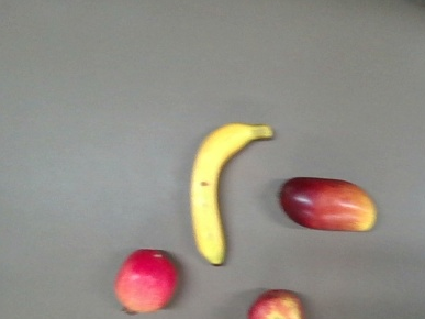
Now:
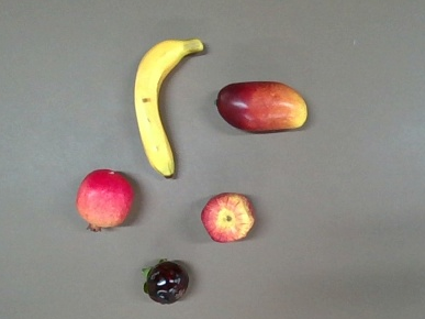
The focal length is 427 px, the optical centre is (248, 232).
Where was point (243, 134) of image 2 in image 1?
[302, 229]
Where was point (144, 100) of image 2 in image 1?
[202, 183]
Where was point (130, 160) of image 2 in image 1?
[177, 240]
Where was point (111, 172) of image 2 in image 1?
[157, 253]
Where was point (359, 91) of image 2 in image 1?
out of view
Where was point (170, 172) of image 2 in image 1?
[220, 261]
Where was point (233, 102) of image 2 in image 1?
[296, 197]
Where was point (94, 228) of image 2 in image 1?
[130, 311]
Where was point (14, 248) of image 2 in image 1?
[41, 317]
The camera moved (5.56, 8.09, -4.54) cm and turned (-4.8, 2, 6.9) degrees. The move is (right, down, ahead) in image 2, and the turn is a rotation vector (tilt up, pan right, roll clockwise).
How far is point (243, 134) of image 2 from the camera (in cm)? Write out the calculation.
In image 1: (302, 229)
Lens distortion: small
With the camera's turn undone = (302, 229) rotated by (4.8, -2, -6.9) degrees = (284, 188)
Parallax in y = 188 - 134 = 54 px
Pixels from centre = 188 - 232 = -44 px
Depth = (focal length * move down - pixels from centre * move ahead) / parallax = (427 * 8.09 - (-44) * (-4.54)) / 54 = (3454.43 - 199.76) / 54 = 3254.67 / 54 = 60.3 cm
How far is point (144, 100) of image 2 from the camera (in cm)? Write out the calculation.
In image 1: (202, 183)
Lens distortion: small
With the camera's turn undone = (202, 183) rotated by (4.8, -2, -6.9) degrees = (178, 153)
Parallax in y = 153 - 100 = 53 px
Pixels from centre = 153 - 232 = -79 px
Depth = (focal length * move down - pixels from centre * move ahead) / parallax = (427 * 8.09 - (-79) * (-4.54)) / 53 = (3454.43 - 358.66) / 53 = 3095.77 / 53 = 58.4 cm
